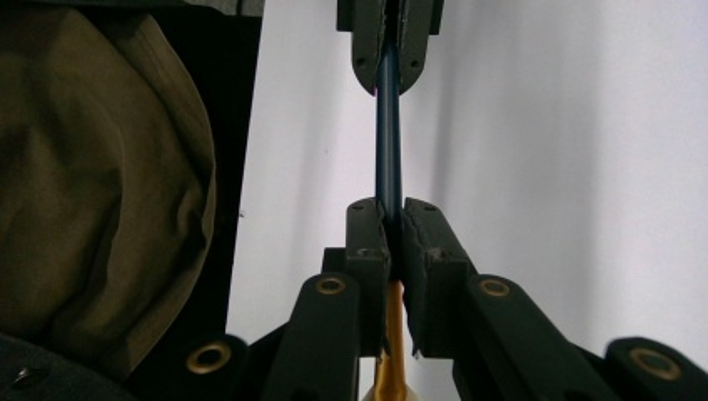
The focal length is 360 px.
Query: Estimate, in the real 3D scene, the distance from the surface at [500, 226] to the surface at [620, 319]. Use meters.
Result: about 0.076 m
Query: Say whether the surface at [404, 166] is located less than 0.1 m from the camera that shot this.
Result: no
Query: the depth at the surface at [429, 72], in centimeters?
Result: about 20.5 cm
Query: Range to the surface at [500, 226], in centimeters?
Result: about 19.3 cm
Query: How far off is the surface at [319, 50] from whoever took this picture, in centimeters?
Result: about 20.7 cm
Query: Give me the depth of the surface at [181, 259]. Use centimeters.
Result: about 28.5 cm
